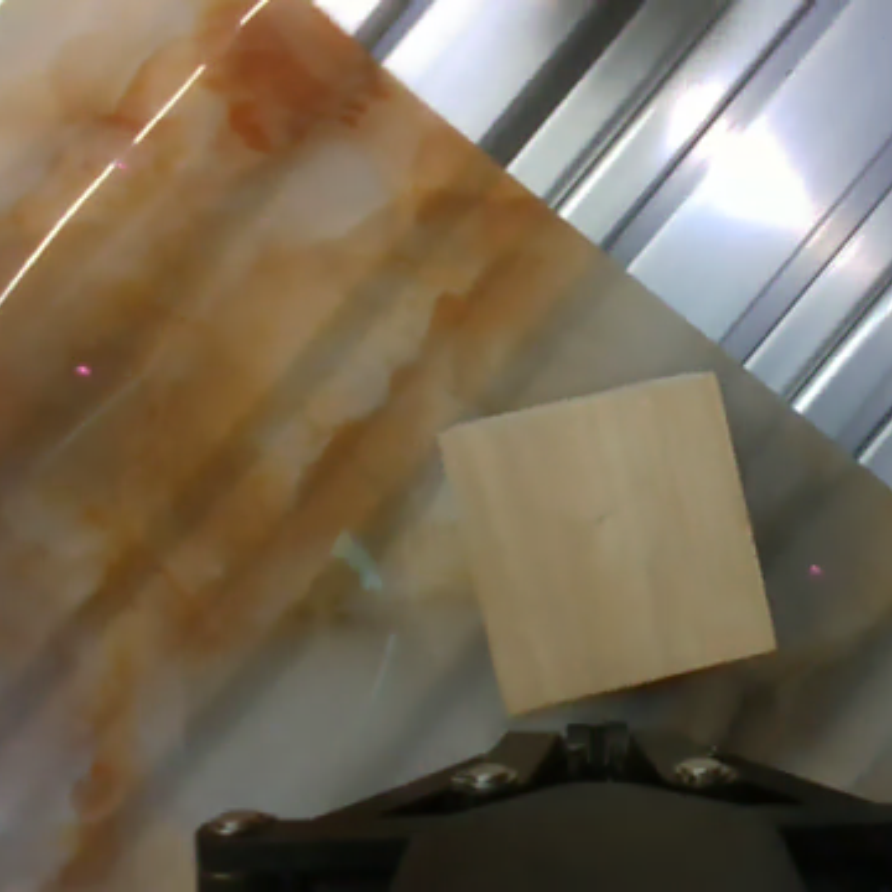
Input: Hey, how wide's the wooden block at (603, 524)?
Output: 58 millimeters
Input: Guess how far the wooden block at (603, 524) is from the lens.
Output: 232 millimeters
